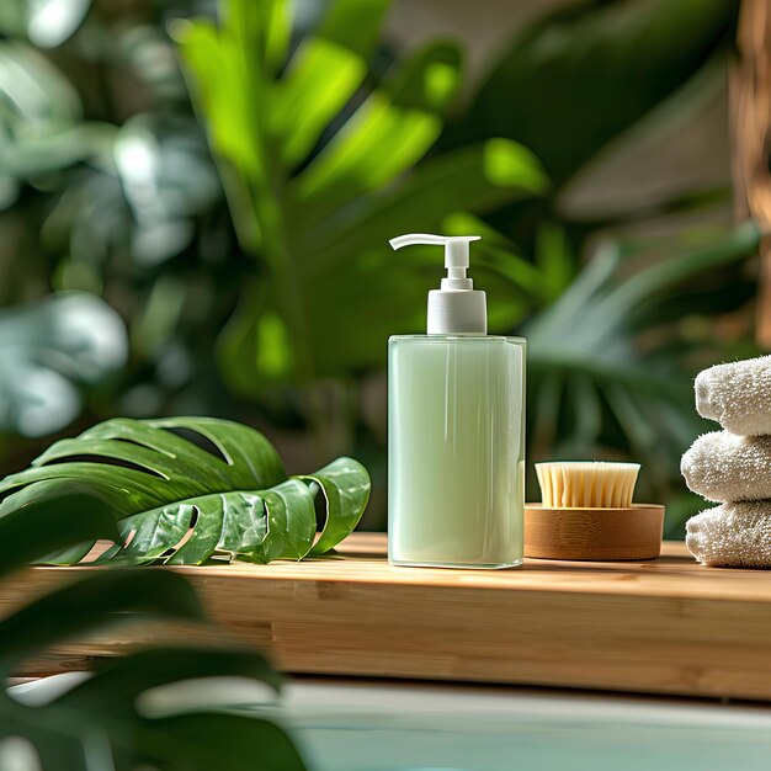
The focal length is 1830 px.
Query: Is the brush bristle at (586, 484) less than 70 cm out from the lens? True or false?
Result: false
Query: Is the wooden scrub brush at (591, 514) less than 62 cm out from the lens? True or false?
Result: false
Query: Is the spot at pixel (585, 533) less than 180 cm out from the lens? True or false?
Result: true
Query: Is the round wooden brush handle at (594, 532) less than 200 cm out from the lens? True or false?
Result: true
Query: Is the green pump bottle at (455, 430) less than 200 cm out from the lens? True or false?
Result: true
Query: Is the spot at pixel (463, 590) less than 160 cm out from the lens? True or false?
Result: true
